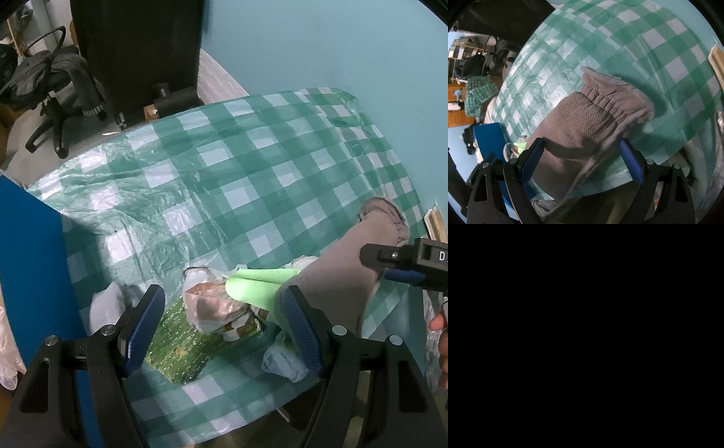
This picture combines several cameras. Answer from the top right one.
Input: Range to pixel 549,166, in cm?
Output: roughly 12.5 centimetres
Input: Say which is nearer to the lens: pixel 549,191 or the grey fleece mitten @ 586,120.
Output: the grey fleece mitten @ 586,120
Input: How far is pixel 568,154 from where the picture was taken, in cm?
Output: roughly 11.8 centimetres
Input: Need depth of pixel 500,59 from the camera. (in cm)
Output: roughly 75.2 centimetres
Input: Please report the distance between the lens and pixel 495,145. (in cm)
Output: roughly 26.6 centimetres
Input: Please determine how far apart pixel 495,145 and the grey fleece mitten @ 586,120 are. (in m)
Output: roughly 0.362 metres
